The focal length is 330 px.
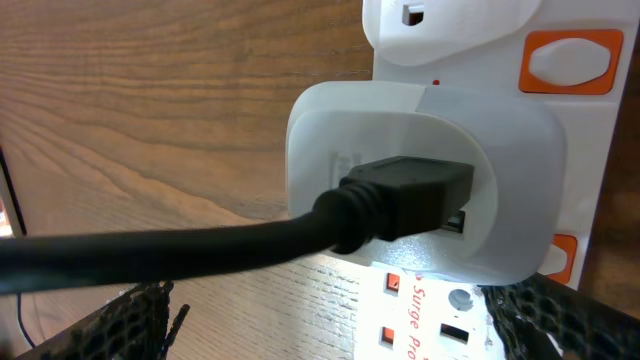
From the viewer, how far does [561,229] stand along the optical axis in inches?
3.62

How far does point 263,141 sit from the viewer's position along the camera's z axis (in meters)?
0.171

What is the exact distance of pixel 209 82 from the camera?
18.4 cm

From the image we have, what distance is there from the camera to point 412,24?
97mm

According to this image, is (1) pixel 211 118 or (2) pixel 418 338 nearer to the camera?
(2) pixel 418 338

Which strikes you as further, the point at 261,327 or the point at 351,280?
the point at 261,327

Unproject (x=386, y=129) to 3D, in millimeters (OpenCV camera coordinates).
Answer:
(16, -11, 73)

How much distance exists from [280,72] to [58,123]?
253 mm

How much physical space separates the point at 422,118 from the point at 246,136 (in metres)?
0.124

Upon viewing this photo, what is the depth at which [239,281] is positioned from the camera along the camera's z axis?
0.653 feet

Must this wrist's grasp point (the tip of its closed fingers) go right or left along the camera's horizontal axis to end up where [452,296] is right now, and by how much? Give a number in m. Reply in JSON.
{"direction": "right", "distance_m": 0.045}

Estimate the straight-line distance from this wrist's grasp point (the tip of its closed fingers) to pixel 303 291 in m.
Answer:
0.083

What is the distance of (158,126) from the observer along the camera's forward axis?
0.215m

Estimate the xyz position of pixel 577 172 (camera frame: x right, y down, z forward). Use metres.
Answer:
(0.071, -0.002, 0.087)

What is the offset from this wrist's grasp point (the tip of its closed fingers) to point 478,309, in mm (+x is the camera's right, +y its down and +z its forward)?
(52, 7, 8)

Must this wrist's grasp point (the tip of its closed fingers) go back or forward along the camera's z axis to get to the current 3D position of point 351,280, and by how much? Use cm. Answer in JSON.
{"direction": "forward", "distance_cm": 6.2}

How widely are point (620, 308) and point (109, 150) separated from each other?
30.6 centimetres

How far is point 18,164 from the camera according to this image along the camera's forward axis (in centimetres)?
35.8

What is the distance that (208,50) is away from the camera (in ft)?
0.591

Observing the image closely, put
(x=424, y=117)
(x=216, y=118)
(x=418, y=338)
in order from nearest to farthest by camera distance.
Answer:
1. (x=424, y=117)
2. (x=418, y=338)
3. (x=216, y=118)

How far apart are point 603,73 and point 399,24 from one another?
54 mm

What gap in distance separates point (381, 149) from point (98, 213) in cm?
29.2

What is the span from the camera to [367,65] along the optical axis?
0.135 metres

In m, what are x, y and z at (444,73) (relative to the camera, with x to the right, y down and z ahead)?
(0.038, -0.031, 0.095)

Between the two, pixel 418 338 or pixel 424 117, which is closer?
pixel 424 117

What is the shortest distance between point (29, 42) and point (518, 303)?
408 millimetres

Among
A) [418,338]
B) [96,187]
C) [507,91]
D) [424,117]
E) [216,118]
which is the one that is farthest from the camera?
[96,187]
